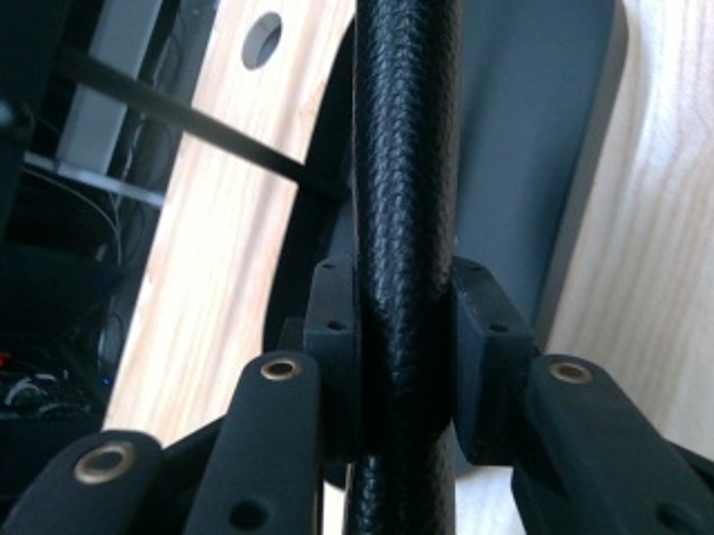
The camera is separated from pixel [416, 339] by 0.090m.
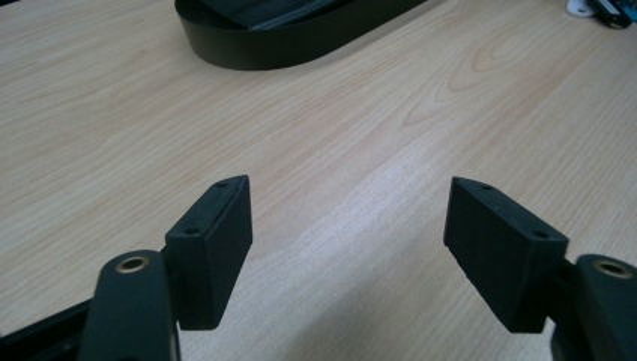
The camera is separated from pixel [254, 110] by 0.216m.
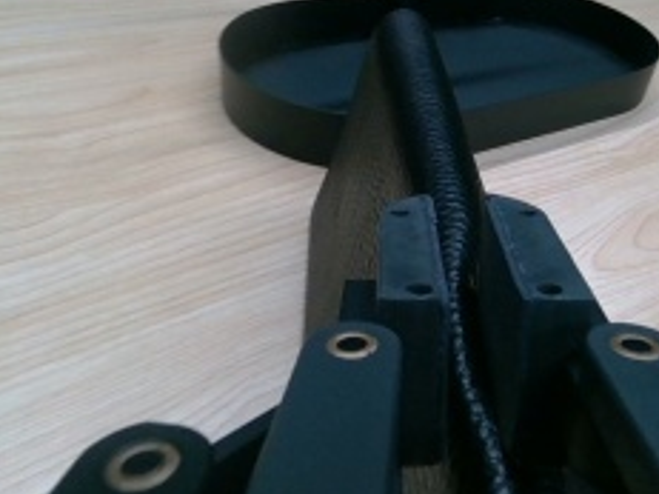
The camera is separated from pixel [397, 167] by 0.145m.
